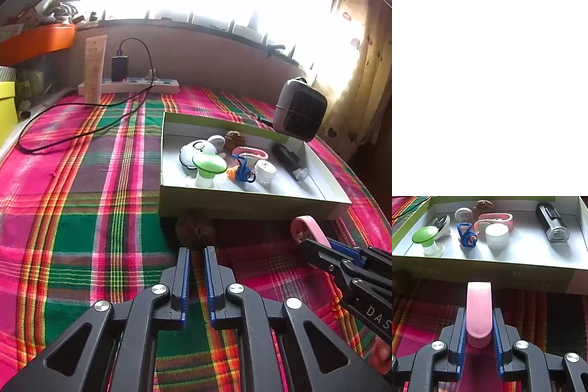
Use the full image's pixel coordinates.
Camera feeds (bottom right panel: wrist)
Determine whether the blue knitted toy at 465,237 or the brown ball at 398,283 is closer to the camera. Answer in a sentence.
The nearer to the camera, of the blue knitted toy at 465,237 and the brown ball at 398,283, is the brown ball.
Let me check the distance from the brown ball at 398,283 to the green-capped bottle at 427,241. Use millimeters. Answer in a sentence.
The brown ball at 398,283 and the green-capped bottle at 427,241 sit about 56 millimeters from each other.
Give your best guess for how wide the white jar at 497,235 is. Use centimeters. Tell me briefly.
The white jar at 497,235 has a width of 2.6 centimeters.
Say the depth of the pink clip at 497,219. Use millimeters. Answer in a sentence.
From where the picture was taken, the pink clip at 497,219 is about 202 millimeters away.
